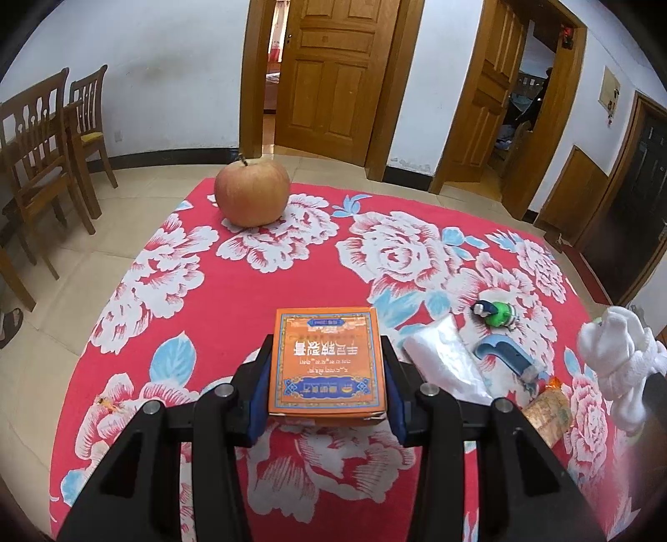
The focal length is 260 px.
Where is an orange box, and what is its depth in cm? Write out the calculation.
Pixel: (327, 361)
Endpoints: (270, 365), (382, 362)
Apparent size = √((382 - 270)² + (365 - 362)²) = 112 px
Physical size ≈ 4.4 cm
Distance = focal length × physical size / apparent size = 260 × 4.4 / 112 = 10.2 cm
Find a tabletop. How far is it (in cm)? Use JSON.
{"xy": [234, 292], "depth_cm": 17.9}
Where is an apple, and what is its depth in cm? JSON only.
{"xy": [251, 193], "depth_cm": 19.9}
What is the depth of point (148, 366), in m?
0.125
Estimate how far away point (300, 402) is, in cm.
8.7
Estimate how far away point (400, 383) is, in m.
0.082
